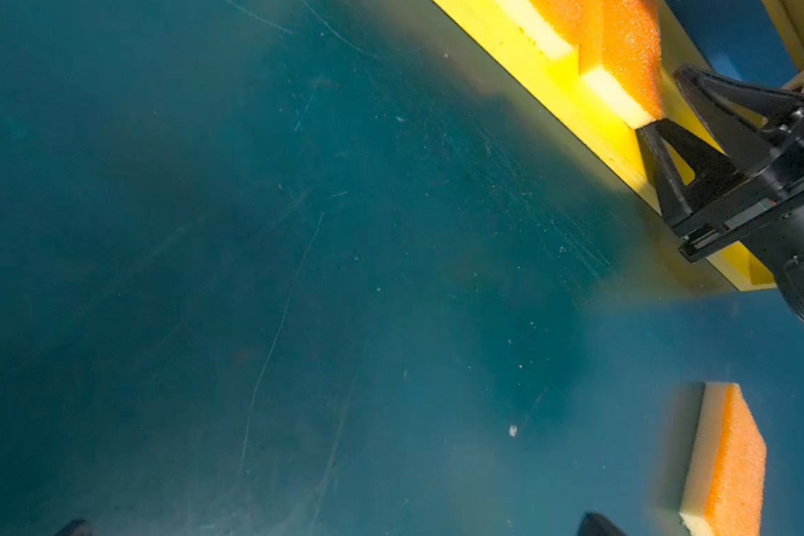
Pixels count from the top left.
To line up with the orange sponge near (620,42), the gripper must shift right.
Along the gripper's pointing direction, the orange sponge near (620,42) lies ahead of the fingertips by 9.8 inches.
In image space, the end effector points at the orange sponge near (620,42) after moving up.
